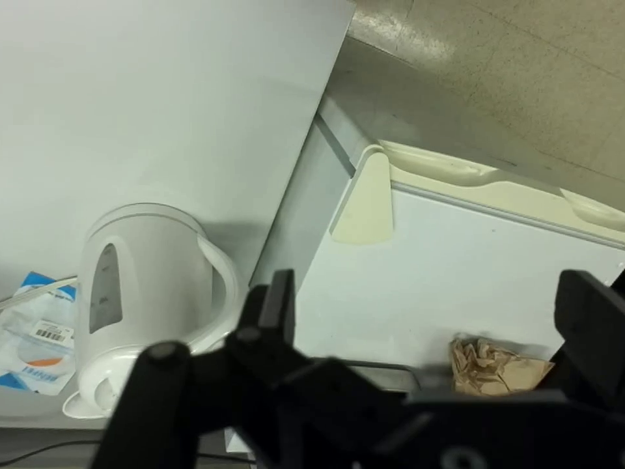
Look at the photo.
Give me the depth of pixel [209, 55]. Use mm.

Maybe 552 mm.

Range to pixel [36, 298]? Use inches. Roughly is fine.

Roughly 27 in from the viewpoint.

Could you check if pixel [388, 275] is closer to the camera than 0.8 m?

Yes.

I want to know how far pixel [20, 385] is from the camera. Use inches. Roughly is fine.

Close to 30 in.

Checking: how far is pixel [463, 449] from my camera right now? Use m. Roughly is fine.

I'd say 0.07 m.

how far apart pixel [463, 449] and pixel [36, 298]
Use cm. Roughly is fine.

~73 cm

